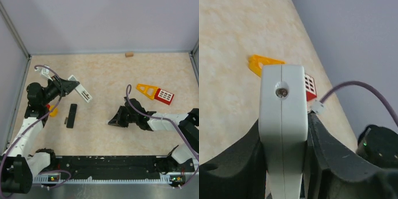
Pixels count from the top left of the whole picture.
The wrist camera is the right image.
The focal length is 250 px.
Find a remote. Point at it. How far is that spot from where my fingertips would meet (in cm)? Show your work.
Where the fingertips would meet: pixel (288, 119), depth: about 14.9 cm
Remote: pixel (283, 121), depth: about 10.0 cm
Forward = object depth - fingertip depth = 10.0 - 14.9 = -4.9 cm
Right of the fingertips: about -0.2 cm
Down from the fingertips: about -0.5 cm
Distance = sqrt(forward^2 + right^2 + down^2) = sqrt((-4.9)^2 + (-0.2)^2 + (-0.5)^2) = 4.9 cm
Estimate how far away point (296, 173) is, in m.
0.126
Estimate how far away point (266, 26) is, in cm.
69.5
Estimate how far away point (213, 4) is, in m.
0.552
